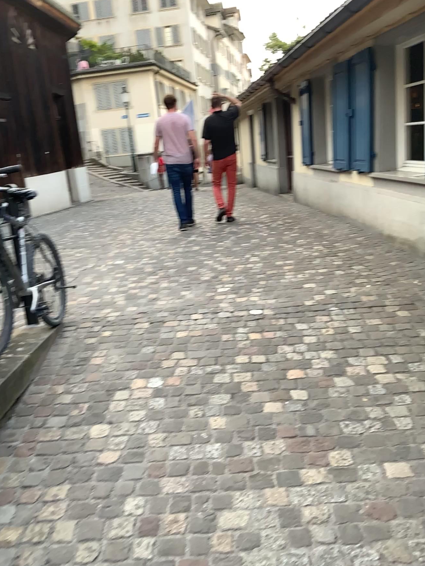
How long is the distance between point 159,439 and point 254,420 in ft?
1.45

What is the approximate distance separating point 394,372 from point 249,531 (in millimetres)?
1281

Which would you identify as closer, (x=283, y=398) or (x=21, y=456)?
(x=21, y=456)

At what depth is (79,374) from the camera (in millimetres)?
2991

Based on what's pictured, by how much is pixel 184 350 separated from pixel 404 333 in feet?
4.37

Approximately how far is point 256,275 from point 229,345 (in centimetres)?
147

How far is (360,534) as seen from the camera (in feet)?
5.74

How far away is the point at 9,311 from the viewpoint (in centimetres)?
265

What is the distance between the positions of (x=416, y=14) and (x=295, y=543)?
414cm

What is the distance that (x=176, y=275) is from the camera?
4.74m

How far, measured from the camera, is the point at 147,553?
1.74 meters

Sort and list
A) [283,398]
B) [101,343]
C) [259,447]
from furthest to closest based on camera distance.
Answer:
1. [101,343]
2. [283,398]
3. [259,447]

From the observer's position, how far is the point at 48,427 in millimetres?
2502

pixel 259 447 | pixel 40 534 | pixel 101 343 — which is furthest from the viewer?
pixel 101 343

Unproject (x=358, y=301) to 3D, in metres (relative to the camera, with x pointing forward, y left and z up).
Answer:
(3.69, -1.04, -0.13)

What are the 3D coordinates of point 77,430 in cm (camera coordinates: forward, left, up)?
(246, 64, -70)

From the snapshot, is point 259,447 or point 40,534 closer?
point 40,534

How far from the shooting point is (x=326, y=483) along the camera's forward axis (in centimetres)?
199

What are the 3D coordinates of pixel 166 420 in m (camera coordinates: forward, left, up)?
(2.48, 0.22, -0.66)

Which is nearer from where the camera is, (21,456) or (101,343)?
(21,456)

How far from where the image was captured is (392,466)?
2040mm

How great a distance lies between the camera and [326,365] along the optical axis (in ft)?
9.38

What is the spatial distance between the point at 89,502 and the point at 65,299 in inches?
66.3
